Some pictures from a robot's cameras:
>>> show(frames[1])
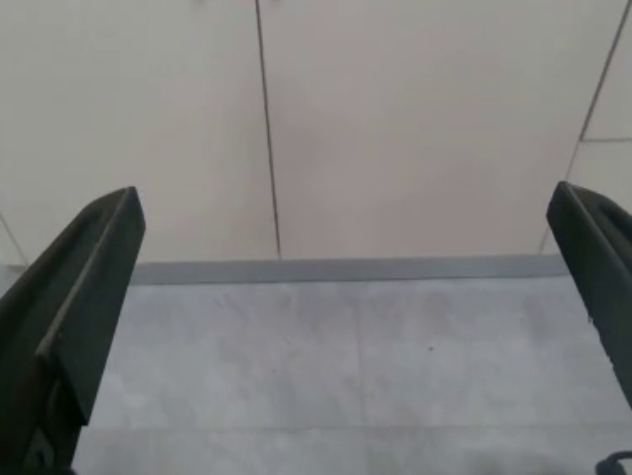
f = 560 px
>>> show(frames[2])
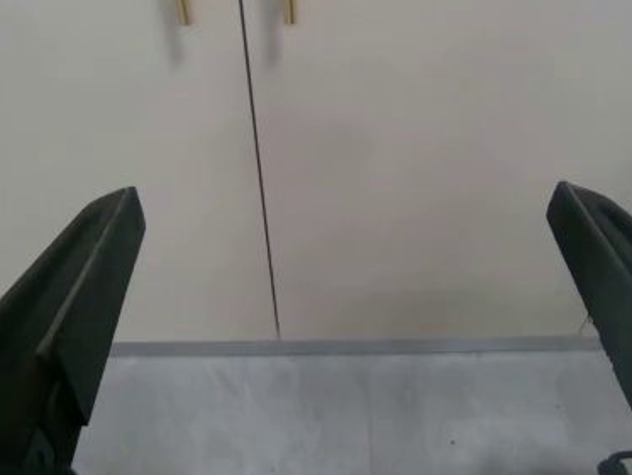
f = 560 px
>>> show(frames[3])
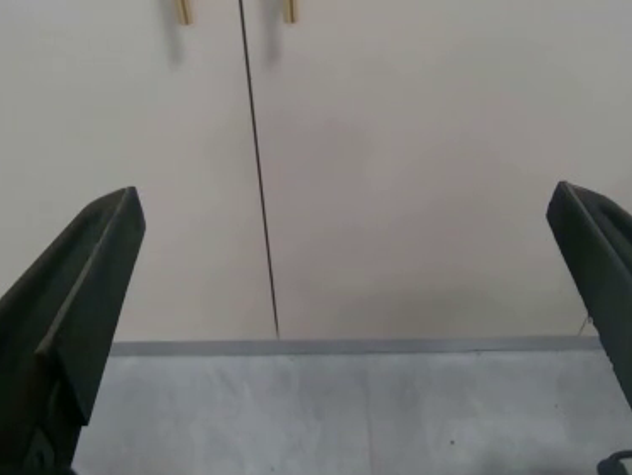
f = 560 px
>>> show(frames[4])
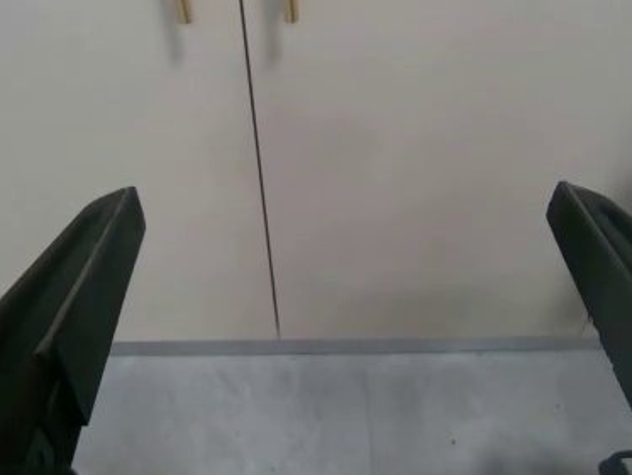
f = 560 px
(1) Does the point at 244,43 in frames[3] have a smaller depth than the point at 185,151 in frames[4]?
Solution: yes
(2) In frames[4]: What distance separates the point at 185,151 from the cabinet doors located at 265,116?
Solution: about 84 millimetres
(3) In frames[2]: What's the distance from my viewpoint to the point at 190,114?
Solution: about 478 millimetres
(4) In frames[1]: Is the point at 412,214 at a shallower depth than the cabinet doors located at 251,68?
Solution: no
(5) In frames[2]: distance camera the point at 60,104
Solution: about 466 millimetres
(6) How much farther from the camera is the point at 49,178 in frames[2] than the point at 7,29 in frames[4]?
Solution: 105 millimetres
